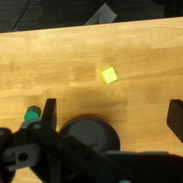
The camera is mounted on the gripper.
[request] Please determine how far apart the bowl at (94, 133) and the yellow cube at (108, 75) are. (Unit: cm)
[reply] approx 17.7 cm
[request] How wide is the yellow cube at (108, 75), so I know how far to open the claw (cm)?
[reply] I'd say 3.7 cm.
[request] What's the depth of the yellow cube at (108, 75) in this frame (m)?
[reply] About 0.520 m from the camera.
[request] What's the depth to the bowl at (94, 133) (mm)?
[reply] 588 mm or so.
